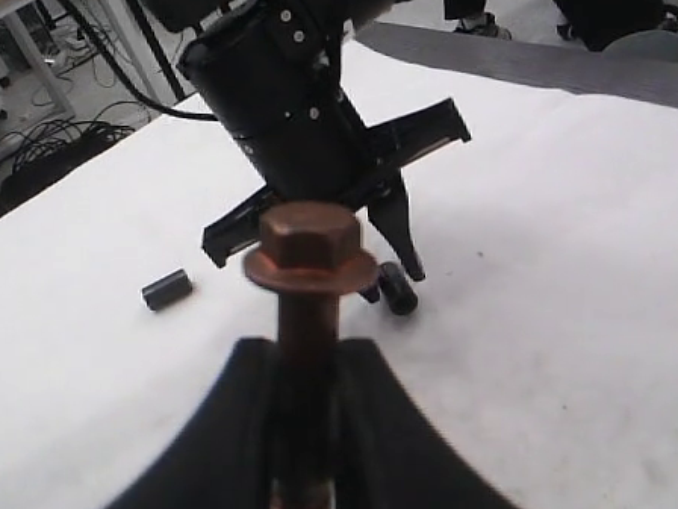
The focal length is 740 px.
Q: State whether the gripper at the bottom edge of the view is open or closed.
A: Closed on an object
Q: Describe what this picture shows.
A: A wrist camera looks past a reddish-brown hex-headed bolt in its gripper toward a black robot arm reaching for a small dark cylinder on a white surface, with another dark cylinder nearby.
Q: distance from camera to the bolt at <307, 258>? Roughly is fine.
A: roughly 107 millimetres
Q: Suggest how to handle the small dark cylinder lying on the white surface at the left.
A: Grip it gently across its sides.
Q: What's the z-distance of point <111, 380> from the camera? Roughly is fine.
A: roughly 493 millimetres
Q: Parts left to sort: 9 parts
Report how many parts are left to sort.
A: 9 parts
